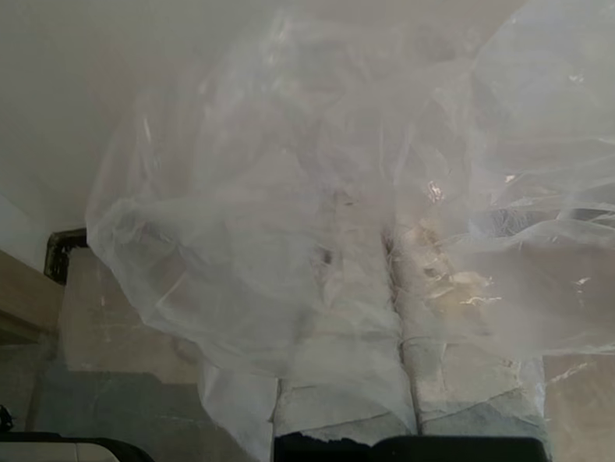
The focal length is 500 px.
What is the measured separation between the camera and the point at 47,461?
46.3 cm

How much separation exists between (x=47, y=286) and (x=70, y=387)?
0.148 metres

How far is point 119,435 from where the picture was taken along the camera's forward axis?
67.7cm

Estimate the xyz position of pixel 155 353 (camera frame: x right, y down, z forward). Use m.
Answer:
(-0.211, 0.171, 0.718)

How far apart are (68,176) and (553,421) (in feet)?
2.239

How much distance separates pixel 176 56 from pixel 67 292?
1.546ft

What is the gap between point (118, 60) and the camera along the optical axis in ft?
1.507

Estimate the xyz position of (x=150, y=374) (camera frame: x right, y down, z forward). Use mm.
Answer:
(-215, 197, 706)

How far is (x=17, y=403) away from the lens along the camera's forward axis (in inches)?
27.94

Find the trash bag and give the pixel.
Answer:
[461, 179]

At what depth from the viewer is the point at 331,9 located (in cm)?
41.0

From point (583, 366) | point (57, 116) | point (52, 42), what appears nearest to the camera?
point (52, 42)

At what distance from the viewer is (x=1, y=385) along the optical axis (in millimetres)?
722

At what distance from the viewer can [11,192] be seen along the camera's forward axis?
26.46 inches

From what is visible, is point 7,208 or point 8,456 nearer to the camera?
point 8,456

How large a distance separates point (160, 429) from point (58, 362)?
182 mm

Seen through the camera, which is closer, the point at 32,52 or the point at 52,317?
the point at 32,52

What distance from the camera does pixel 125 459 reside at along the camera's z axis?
464 mm
